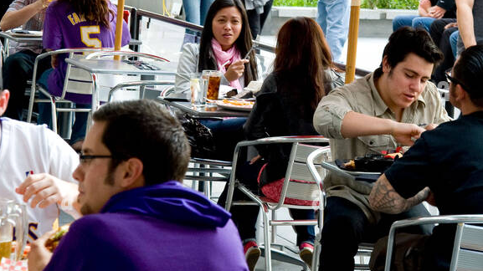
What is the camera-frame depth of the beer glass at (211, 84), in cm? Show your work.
Edges: (209, 70), (214, 101)
Real size parallel to the image plane ≈ 19.7 cm
Size in pixels = √((214 − 209)² + (101 − 70)²) = 31 px
Focal length ≈ 1110 px
Distance = focal length × real size / size in pixels = 1110 × 19.7 / 31 = 705.4 cm
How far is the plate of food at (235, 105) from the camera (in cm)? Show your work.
Edges: (216, 103), (253, 104)
Real size parallel to the image plane ≈ 22.9 cm
Size in pixels = √((253 − 216)² + (104 − 103)²) = 37 px
Distance = focal length × real size / size in pixels = 1110 × 22.9 / 37 = 687.0 cm
